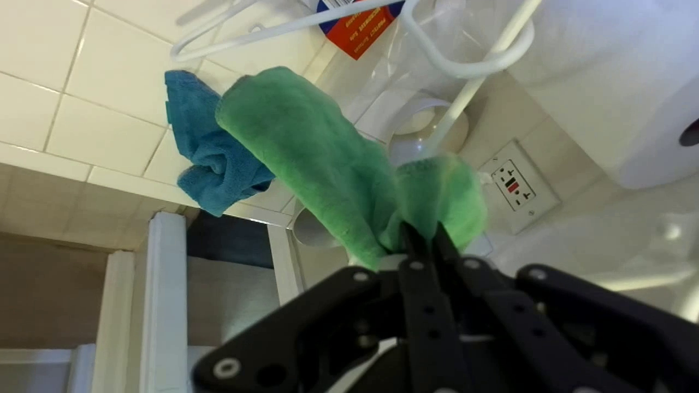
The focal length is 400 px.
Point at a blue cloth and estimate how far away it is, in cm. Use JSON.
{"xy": [213, 147], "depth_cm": 52.6}
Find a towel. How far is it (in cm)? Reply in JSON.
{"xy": [322, 147], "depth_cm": 18.1}
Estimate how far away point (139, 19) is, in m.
0.42
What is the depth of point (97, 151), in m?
0.53
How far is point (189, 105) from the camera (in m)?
0.50
